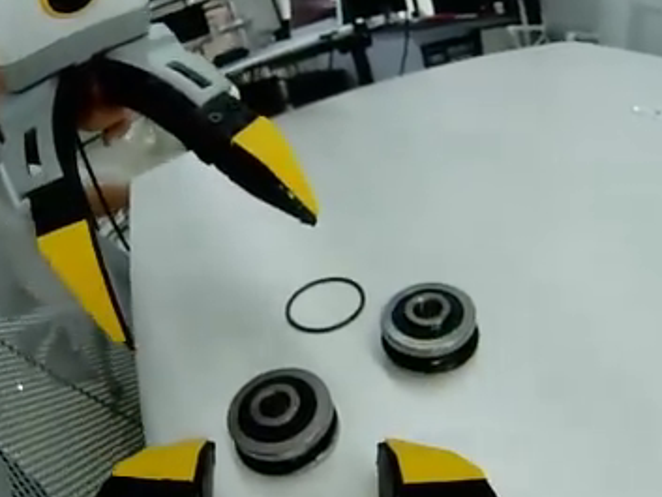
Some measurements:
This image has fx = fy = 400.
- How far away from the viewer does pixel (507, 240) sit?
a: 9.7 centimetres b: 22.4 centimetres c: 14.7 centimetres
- b
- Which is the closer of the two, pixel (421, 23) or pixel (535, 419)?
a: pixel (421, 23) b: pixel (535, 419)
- b
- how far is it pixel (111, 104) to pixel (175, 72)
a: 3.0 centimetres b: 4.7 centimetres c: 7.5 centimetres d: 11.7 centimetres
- b
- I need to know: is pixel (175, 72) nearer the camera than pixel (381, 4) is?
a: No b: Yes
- b
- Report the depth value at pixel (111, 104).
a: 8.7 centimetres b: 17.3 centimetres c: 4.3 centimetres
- b
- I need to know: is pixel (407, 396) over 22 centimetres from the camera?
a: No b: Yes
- a
